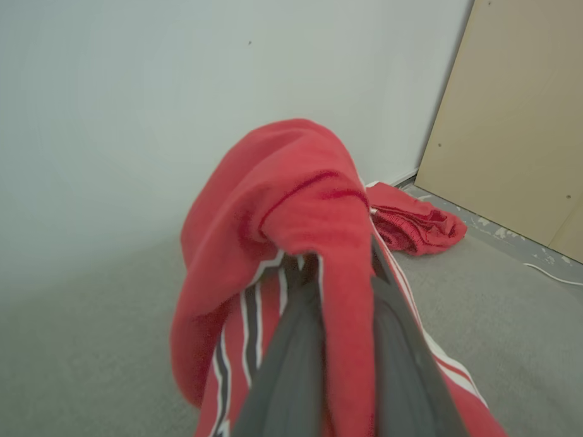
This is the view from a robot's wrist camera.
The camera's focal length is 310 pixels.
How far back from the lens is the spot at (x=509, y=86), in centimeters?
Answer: approximately 92.4 centimeters
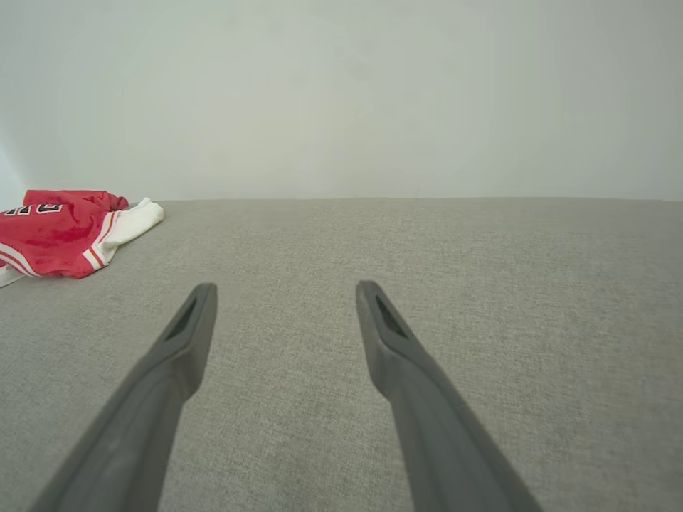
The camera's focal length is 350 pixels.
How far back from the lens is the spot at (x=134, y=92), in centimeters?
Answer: approximately 67.4 centimeters
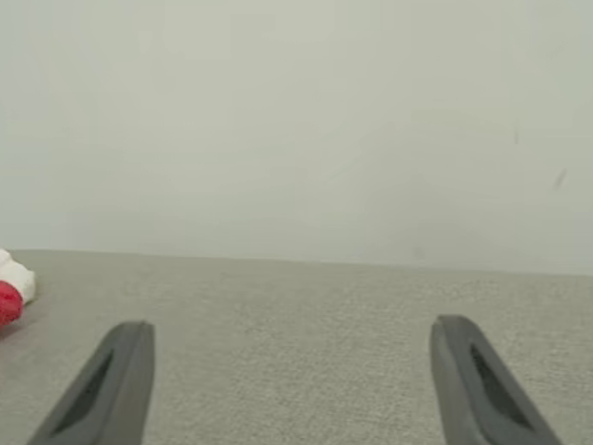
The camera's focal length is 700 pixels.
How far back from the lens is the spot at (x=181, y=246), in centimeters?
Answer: approximately 74.4 centimeters
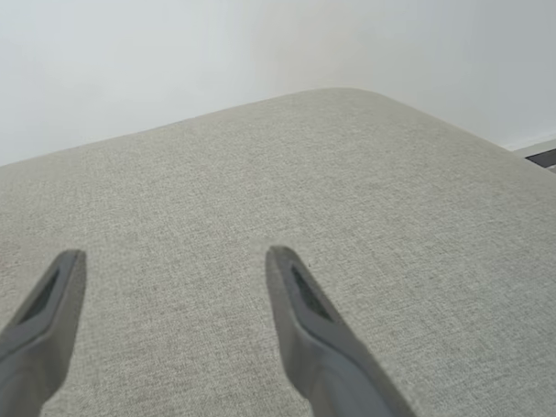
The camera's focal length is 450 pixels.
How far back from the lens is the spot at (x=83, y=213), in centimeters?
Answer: approximately 29.8 centimeters
